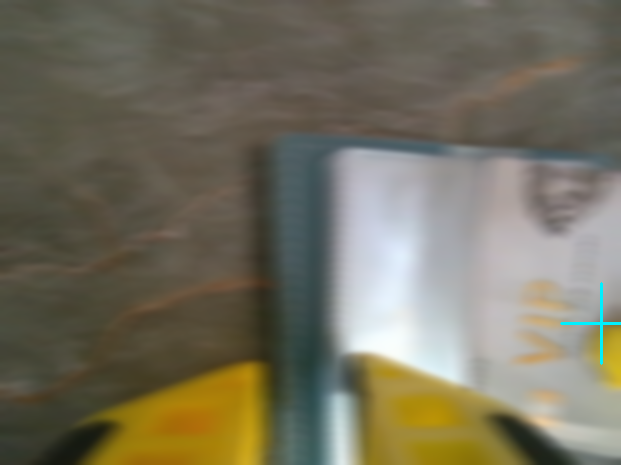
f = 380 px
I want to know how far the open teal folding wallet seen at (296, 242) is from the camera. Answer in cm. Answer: about 9 cm
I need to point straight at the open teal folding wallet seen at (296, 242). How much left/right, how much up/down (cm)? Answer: 0 cm left, 3 cm up
